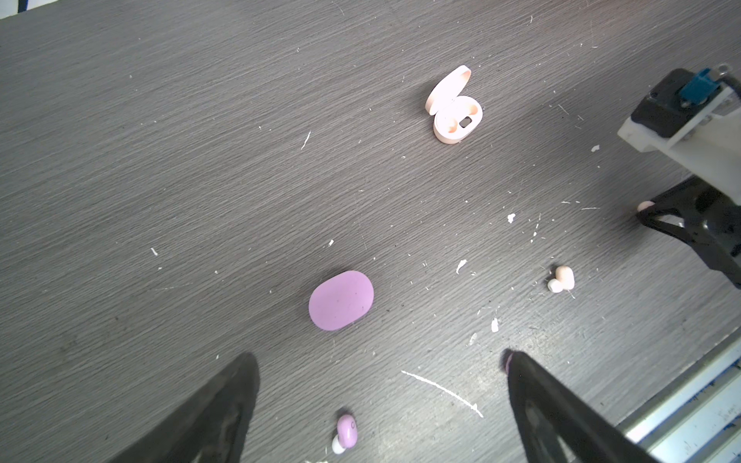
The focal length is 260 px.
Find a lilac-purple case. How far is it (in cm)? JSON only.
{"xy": [340, 299], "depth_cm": 22.9}
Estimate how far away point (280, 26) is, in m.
0.34
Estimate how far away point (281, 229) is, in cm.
27.1
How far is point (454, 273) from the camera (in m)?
0.26
